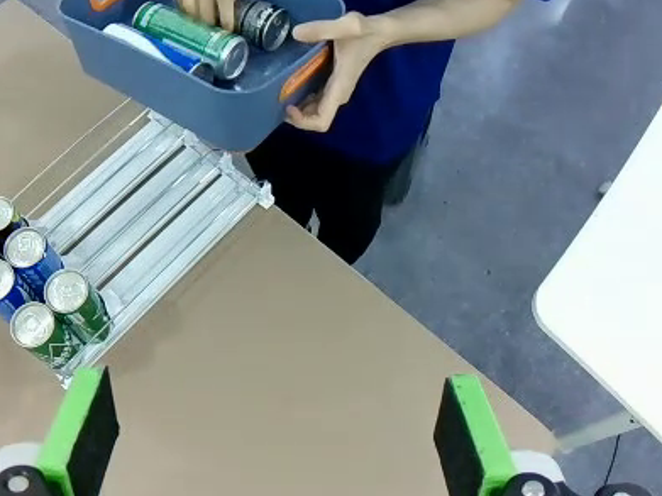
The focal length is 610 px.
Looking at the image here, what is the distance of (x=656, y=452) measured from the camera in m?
1.632

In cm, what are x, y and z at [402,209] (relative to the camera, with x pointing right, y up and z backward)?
(22.3, 12.0, -189.1)

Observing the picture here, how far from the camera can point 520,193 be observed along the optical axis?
195.5 centimetres

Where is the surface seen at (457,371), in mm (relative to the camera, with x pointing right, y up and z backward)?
(167, -160, -773)

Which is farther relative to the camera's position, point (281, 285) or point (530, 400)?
point (530, 400)

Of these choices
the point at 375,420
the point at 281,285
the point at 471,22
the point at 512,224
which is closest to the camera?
the point at 471,22

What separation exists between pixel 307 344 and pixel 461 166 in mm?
1348

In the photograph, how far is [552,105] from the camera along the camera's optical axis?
212.6cm

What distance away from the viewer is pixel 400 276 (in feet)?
5.906

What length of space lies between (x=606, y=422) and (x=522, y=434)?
0.378 metres

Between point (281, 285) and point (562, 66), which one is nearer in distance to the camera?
point (281, 285)

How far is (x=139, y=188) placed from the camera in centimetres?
83.4

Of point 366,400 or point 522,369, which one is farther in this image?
point 522,369

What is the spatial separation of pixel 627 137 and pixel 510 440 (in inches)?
68.98

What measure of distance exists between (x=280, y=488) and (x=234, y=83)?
469 millimetres

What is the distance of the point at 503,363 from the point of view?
5.643ft

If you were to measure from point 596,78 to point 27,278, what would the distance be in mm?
2227

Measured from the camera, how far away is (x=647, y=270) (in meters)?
0.874

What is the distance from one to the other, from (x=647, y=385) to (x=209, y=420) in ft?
2.018

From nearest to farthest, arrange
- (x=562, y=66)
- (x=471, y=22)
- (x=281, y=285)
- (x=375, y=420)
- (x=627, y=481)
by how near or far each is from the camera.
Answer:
(x=471, y=22) < (x=375, y=420) < (x=281, y=285) < (x=627, y=481) < (x=562, y=66)

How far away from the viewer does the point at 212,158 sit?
34.08 inches

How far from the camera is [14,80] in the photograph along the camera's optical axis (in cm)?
90.0

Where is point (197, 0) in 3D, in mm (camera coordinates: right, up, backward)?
(-139, 263, -601)
